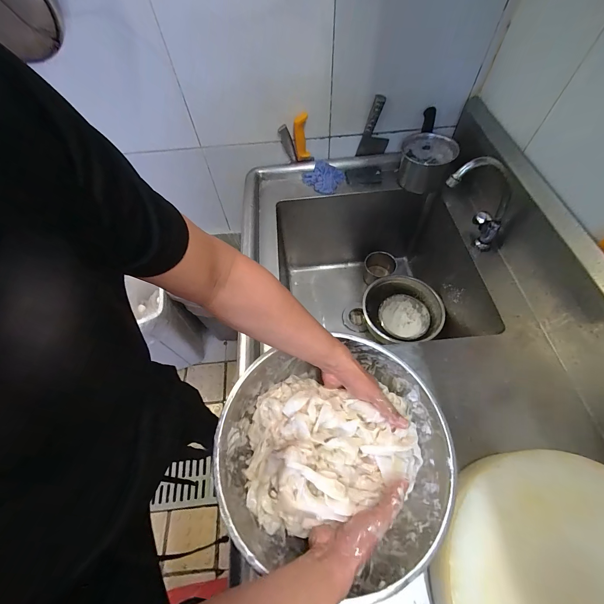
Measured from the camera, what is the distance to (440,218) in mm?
914

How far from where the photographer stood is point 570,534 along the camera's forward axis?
0.406m

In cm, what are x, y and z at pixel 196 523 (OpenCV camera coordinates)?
(-41.4, 87.5, 115.7)

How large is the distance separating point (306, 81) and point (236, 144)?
0.277m

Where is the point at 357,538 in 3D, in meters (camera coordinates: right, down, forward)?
(0.070, 0.295, 0.364)

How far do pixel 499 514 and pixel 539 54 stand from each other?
37.52 inches

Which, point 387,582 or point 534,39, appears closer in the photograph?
point 387,582

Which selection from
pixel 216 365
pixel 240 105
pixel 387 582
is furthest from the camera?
pixel 216 365

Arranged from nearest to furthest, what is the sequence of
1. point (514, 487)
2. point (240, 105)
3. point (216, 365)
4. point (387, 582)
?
point (387, 582) → point (514, 487) → point (240, 105) → point (216, 365)

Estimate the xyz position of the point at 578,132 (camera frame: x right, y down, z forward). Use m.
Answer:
(0.718, -0.439, 0.748)

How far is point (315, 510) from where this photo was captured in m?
0.379

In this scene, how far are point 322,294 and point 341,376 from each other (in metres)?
0.633

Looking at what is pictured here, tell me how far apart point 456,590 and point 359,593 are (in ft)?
0.438

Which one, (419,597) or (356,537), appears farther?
(419,597)

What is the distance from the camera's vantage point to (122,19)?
62.0 cm

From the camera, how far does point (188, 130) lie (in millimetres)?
813

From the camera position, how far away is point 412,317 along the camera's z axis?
1010 millimetres

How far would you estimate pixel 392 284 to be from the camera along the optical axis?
99.6 cm

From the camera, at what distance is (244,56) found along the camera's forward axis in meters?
0.718

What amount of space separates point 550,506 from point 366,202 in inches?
31.98

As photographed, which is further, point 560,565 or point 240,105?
point 240,105

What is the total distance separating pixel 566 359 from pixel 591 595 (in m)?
0.361

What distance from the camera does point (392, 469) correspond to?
437 millimetres
